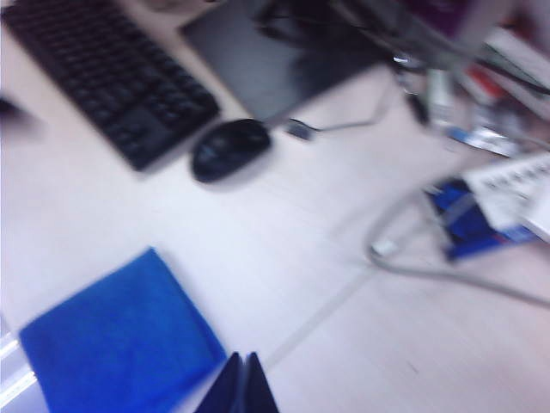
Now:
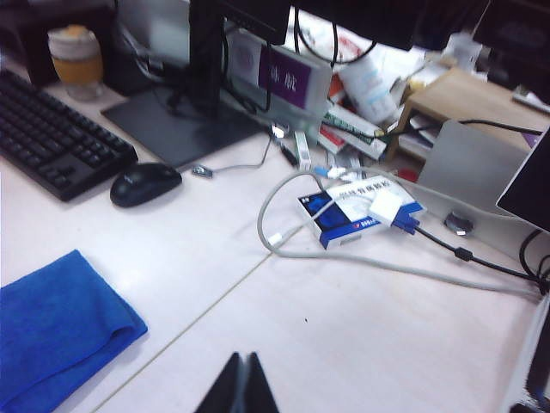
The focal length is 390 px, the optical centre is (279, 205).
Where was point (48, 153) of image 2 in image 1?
[117, 104]
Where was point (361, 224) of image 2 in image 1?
[509, 236]
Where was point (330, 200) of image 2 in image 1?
[467, 193]
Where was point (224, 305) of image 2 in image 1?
[316, 336]
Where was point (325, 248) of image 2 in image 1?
[450, 263]
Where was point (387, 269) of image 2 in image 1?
[533, 305]
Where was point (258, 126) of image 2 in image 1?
[375, 50]
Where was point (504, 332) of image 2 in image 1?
out of view
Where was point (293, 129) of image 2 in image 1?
[427, 63]
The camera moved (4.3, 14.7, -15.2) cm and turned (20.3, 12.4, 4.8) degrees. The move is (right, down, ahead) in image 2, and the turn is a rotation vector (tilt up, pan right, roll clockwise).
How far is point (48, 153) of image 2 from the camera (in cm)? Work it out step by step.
Same point in image 1: (117, 104)
Lens distortion: small
With the camera's turn undone = (117, 104) rotated by (-20.3, -12.4, -4.8) degrees = (8, 260)
Disparity in y = 260 - 153 = 107 px
Pixels from centre = 260 - 205 = 55 px
Depth = (focal length * move down - pixels from centre * move ahead) / disparity = (390 * 14.7 - 55 * (-15.2)) / 107 = (5733 - (-836)) / 107 = 6569 / 107 = 61.4 cm
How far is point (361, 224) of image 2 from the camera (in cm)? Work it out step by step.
Same point in image 1: (509, 236)
Lens distortion: small
With the camera's turn undone = (509, 236) rotated by (-20.3, -12.4, -4.8) degrees = (427, 358)
Disparity in y = 358 - 224 = 134 px
Pixels from centre = 358 - 205 = 153 px
Depth = (focal length * move down - pixels from centre * move ahead) / disparity = (390 * 14.7 - 153 * (-15.2)) / 134 = (5733 - (-2325.6)) / 134 = 8058.6 / 134 = 60.1 cm
